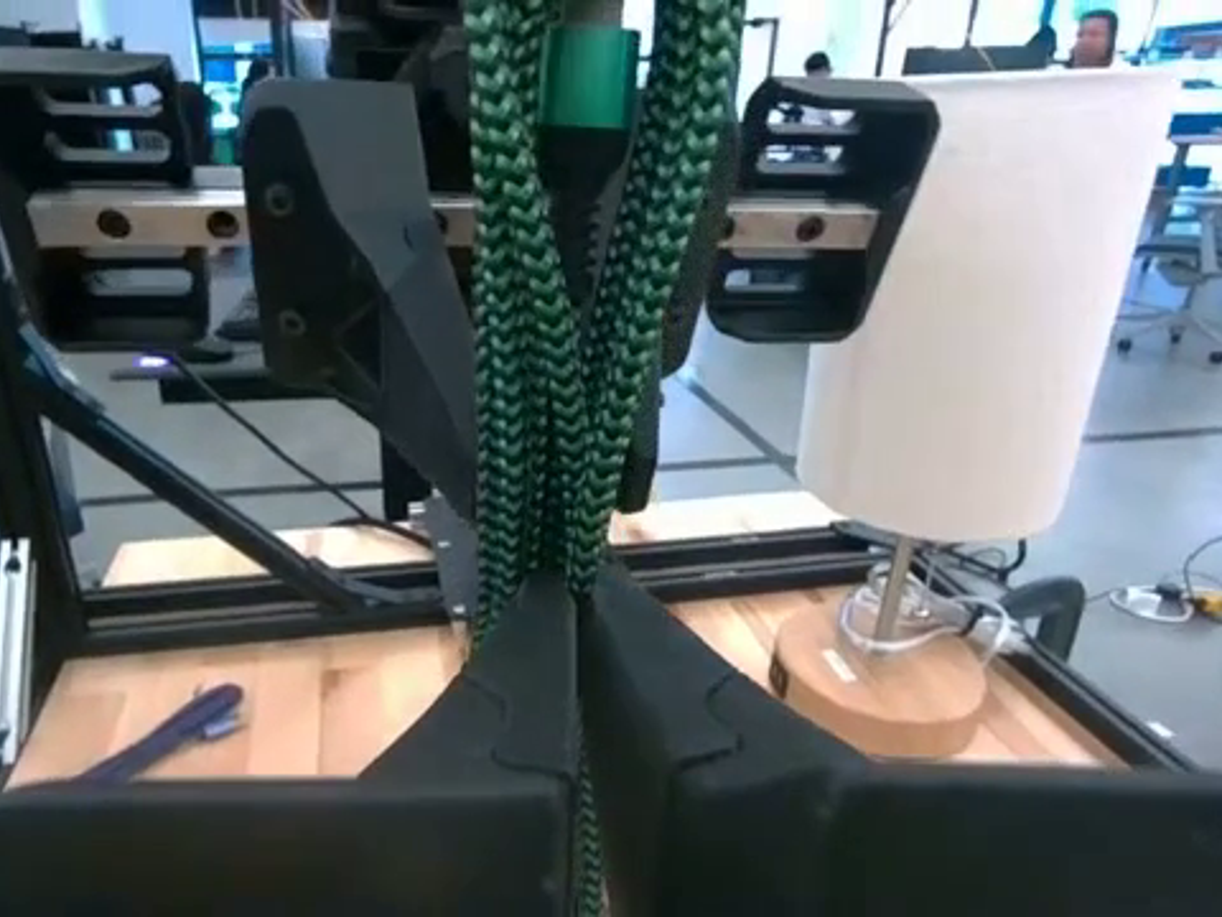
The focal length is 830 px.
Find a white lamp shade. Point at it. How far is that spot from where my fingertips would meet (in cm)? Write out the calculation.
Where the fingertips would meet: at (573, 603), depth ≈ 10.9 cm
White lamp shade: at (948, 398), depth ≈ 44.7 cm
Ahead = object depth − fingertip depth = 44.7 − 10.9 = 33.8 cm
Right of the fingertips ≈ 23.8 cm
Down from the fingertips ≈ -5.4 cm
Straight-line distance = √(ahead² + right² + down²) = √(33.8² + 23.8² + (-5.4)²) = 41.7 cm
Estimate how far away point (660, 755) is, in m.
0.067
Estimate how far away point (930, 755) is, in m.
0.540
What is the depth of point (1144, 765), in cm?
53.3
